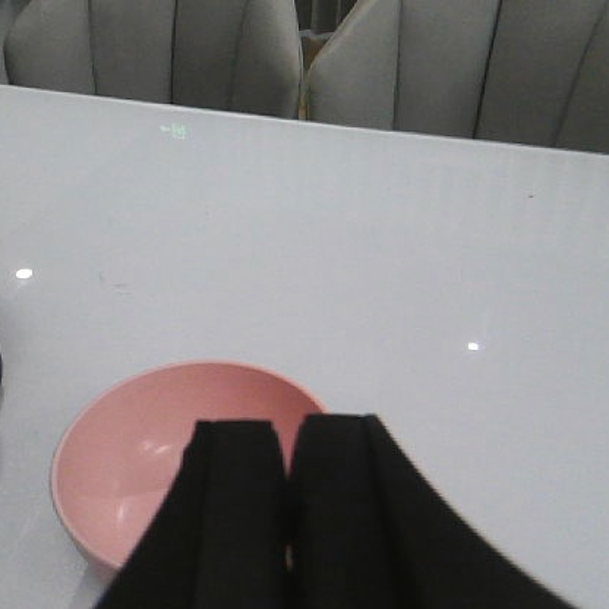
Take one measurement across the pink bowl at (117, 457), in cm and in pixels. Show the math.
True size: about 12.9 cm
Edge pixels: (59, 513), (275, 375)
Size in pixels = sqrt((275 - 59)^2 + (513 - 375)^2) = 256 px
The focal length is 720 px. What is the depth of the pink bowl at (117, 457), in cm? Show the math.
Distance = focal length * true size / size in pixels = 720 * 12.9 / 256 = 36.3 cm
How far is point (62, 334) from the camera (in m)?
0.507
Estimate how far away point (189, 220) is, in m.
0.650
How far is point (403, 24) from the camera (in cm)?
101.6
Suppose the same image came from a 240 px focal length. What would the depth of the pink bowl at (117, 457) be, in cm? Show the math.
Distance = focal length * true size / size in pixels = 240 * 12.9 / 256 = 12.1 cm
